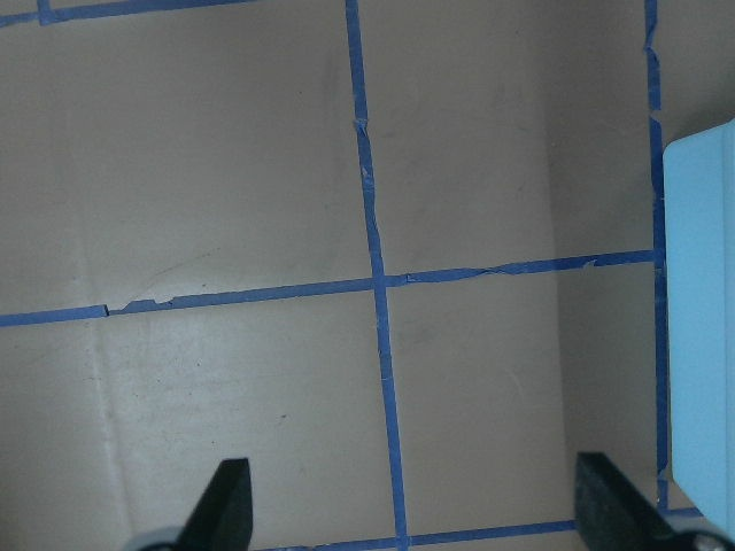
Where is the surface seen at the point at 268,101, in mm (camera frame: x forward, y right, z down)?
(428, -82, -140)

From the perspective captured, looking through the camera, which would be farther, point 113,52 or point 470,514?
point 470,514

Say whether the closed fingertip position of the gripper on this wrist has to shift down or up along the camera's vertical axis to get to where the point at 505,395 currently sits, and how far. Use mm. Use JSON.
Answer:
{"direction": "down", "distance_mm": 46}

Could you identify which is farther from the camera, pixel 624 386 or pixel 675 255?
pixel 624 386

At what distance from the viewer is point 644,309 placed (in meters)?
0.454

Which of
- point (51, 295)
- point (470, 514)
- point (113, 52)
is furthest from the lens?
point (470, 514)

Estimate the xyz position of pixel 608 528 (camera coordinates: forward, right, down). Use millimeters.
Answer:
(124, 56, 59)

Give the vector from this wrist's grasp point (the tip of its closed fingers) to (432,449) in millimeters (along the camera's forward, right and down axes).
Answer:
(311, 43, 96)

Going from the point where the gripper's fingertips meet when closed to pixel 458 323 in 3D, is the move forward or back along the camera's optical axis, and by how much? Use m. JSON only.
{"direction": "forward", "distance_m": 0.295}

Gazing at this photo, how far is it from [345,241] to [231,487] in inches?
12.85

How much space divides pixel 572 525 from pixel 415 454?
0.520 feet

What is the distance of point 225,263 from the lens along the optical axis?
447 mm

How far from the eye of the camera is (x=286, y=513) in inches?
18.86

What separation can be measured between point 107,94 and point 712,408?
525 mm

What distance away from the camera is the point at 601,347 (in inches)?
18.04

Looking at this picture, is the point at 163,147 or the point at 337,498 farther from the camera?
the point at 337,498

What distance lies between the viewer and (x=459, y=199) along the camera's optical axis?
44.0 cm

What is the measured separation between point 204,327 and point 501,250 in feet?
0.848

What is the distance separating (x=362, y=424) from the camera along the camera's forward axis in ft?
1.533

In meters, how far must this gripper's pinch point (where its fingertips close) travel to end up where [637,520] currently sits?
0.066

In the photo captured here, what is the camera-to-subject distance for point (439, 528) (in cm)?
48.2

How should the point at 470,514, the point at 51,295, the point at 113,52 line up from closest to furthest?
the point at 113,52
the point at 51,295
the point at 470,514

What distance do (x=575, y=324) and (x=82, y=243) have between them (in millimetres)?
421

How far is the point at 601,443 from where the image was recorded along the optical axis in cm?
47.0

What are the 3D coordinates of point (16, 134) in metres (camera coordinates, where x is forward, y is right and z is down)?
(0.431, -0.287, -0.114)

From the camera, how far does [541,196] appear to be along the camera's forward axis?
44.0 centimetres
